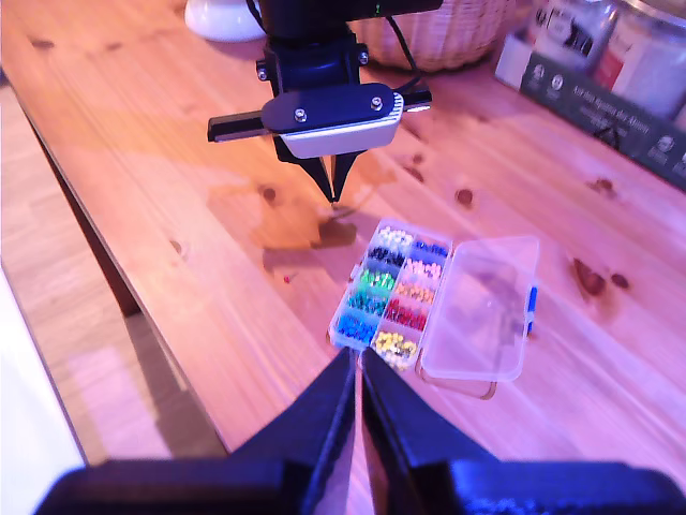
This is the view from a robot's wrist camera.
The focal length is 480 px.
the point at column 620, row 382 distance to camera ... 344 millimeters.
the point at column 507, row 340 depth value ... 360 millimeters.
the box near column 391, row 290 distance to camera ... 372 millimeters.
